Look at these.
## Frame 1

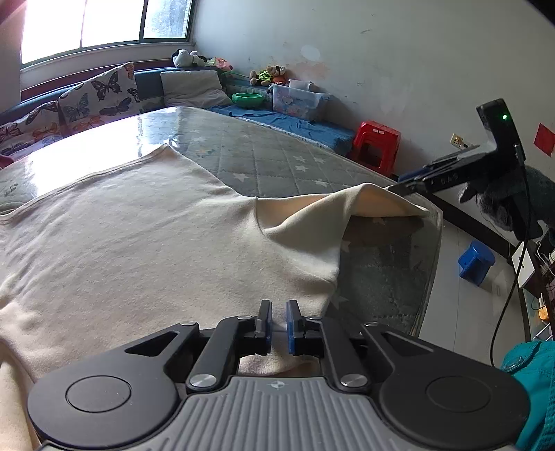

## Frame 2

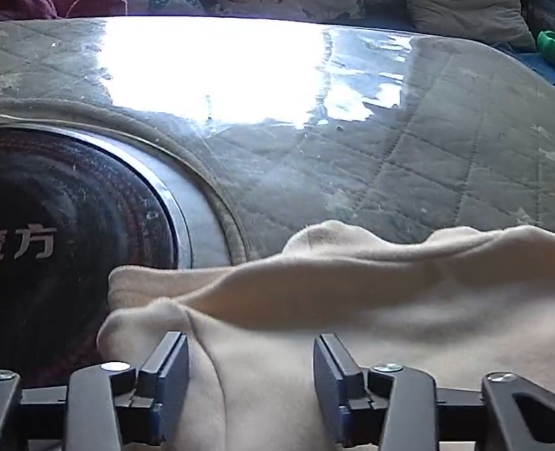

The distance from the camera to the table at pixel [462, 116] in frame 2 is 44.0 centimetres.
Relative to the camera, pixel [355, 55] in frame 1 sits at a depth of 162.0 centimetres.
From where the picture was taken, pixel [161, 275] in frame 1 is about 18.2 centimetres away.
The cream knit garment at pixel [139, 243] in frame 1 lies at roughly 20.3 centimetres from the camera.
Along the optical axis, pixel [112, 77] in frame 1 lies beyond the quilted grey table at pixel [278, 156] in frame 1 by 84.8 centimetres.
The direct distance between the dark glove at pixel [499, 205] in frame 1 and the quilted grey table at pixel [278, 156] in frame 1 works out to 34.0 centimetres.
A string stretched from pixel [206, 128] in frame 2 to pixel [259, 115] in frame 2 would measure 4.4 centimetres.
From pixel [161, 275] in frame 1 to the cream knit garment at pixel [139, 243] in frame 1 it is 4.6 centimetres.
